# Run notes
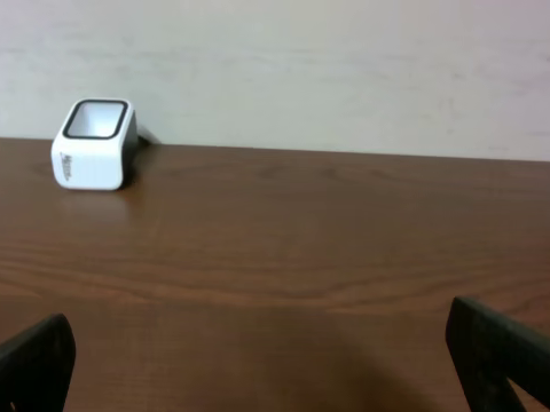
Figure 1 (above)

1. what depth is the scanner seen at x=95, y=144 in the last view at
Estimated at 439 millimeters.
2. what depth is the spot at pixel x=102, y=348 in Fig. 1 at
It's 269 millimeters away.
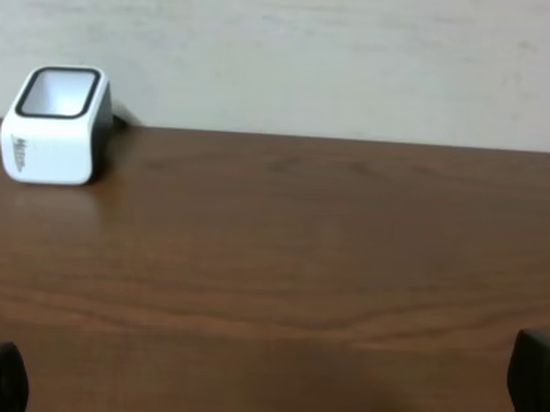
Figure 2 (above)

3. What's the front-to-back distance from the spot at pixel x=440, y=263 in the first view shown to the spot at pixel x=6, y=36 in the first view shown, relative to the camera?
That's about 124 millimeters.
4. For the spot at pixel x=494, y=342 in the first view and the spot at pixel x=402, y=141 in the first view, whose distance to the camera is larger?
It would be the spot at pixel x=402, y=141 in the first view.
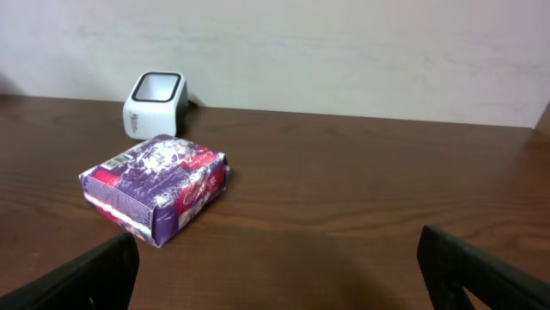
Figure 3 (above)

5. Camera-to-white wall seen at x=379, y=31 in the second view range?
The camera is 546 millimeters from the white wall seen at x=379, y=31 in the second view.
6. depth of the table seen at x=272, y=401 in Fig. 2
About 277 millimeters from the camera.
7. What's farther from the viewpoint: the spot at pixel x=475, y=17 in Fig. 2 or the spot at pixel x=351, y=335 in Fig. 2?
It would be the spot at pixel x=475, y=17 in Fig. 2.
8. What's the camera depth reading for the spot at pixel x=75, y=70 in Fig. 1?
Estimated at 541 millimeters.
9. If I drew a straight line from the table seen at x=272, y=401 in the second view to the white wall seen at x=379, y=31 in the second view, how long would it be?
427 millimeters or so.
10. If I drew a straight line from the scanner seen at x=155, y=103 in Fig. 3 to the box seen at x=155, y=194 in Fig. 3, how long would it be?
Around 230 millimeters, point to point.
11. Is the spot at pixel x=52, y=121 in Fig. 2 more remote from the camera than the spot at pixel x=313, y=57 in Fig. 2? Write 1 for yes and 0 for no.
0
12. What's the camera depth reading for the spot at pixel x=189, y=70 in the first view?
Close to 544 millimeters.
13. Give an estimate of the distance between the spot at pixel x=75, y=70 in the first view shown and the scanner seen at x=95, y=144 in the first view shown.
Around 185 millimeters.
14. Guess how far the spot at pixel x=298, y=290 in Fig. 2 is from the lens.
Roughly 361 millimeters.
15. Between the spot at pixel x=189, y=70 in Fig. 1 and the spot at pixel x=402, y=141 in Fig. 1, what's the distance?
The distance is about 350 millimeters.
